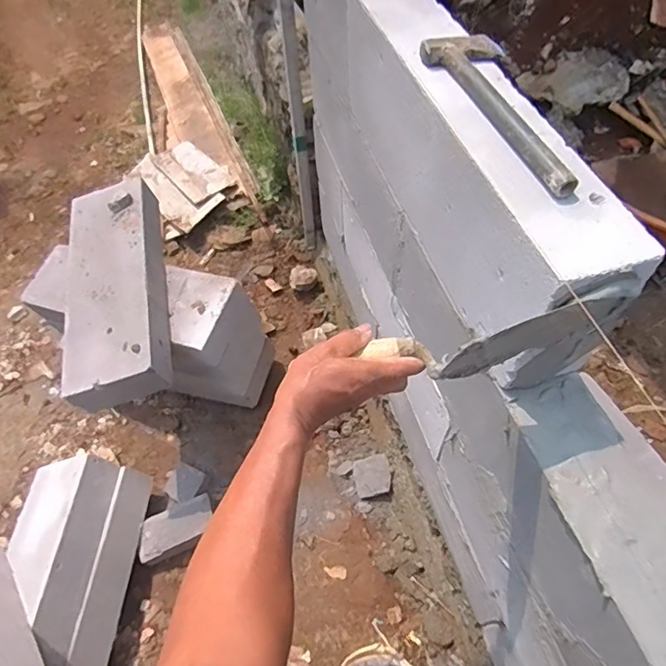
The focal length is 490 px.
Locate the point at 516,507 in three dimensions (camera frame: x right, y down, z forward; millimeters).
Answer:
(226, 216, 608)

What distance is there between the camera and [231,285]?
117.9 centimetres

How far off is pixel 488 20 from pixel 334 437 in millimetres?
1373

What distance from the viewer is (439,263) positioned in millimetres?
655

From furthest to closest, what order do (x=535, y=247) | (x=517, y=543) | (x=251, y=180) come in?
(x=251, y=180)
(x=517, y=543)
(x=535, y=247)

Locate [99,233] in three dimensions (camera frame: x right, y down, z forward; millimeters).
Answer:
(-571, -244, 1203)

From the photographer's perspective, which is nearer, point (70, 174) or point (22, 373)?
point (22, 373)

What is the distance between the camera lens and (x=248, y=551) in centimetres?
35.0

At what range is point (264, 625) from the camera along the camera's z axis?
1.054 ft

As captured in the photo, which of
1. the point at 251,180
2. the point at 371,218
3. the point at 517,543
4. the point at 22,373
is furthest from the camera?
the point at 251,180

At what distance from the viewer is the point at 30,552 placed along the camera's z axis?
1085mm

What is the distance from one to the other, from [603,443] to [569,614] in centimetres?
19.3

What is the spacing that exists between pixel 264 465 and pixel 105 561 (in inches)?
39.34

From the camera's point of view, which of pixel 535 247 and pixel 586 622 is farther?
pixel 586 622

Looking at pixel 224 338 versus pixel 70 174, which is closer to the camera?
pixel 224 338

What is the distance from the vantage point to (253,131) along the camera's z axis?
206.4 centimetres

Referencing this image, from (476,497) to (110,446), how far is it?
111.2cm

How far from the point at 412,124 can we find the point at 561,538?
50.3 cm

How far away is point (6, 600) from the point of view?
0.97 metres

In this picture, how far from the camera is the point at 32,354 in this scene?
1691mm

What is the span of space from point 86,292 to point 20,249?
3.970ft

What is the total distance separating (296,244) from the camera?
1733mm

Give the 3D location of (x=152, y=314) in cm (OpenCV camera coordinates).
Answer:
(-39.4, -4.1, 107.6)
